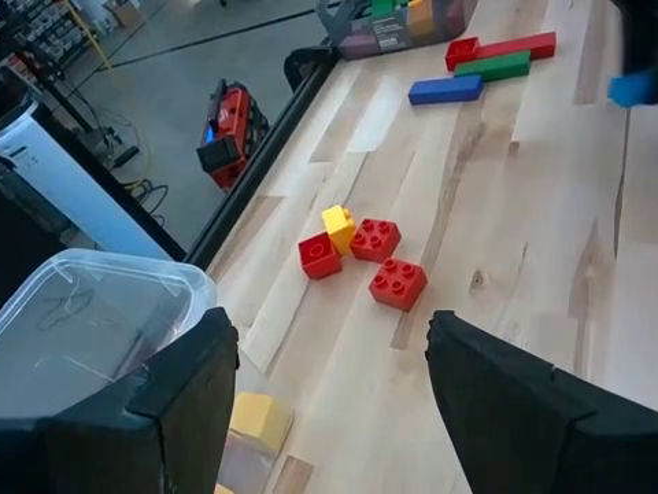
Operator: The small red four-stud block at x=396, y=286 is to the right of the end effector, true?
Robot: yes
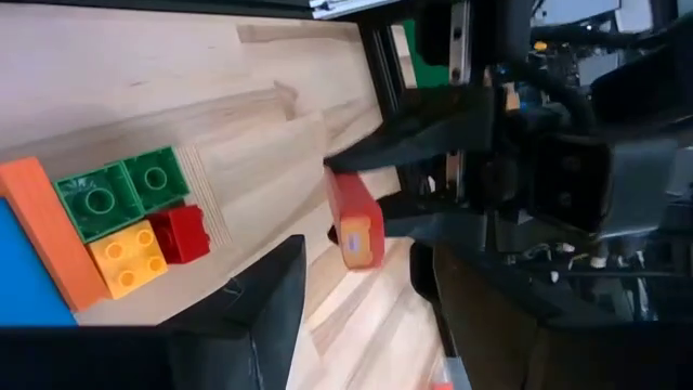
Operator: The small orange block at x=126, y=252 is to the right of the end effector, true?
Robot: no
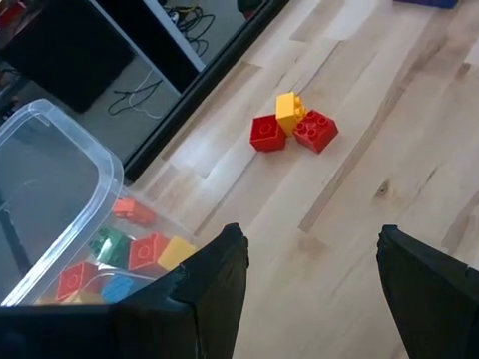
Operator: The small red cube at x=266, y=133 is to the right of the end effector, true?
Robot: no
